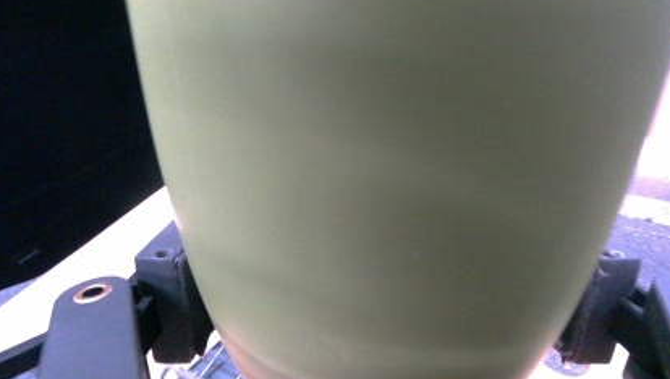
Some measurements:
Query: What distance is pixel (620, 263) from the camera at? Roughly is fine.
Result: 3 in
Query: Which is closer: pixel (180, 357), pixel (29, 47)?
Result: pixel (180, 357)
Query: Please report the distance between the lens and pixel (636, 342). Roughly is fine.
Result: 3 in
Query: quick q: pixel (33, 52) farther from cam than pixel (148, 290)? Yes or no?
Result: yes
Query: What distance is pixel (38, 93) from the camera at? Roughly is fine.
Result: 34 in
